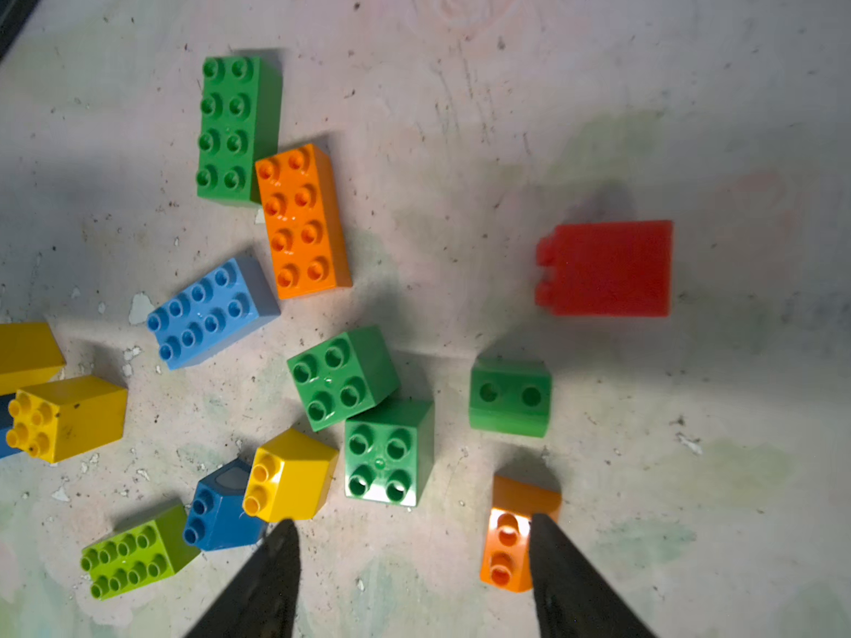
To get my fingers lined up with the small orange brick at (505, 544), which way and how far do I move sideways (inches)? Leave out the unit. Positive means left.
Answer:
-1.5
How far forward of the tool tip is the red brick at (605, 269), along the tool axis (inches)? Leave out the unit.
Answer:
2.7
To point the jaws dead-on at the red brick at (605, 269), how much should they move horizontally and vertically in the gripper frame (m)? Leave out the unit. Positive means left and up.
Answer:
-0.072, 0.043
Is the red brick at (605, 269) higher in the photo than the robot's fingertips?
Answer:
yes
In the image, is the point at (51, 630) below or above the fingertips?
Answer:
below
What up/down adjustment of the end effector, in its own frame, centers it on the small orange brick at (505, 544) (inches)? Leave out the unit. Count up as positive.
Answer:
-2.1
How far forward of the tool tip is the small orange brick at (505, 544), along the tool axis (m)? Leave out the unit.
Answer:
0.034
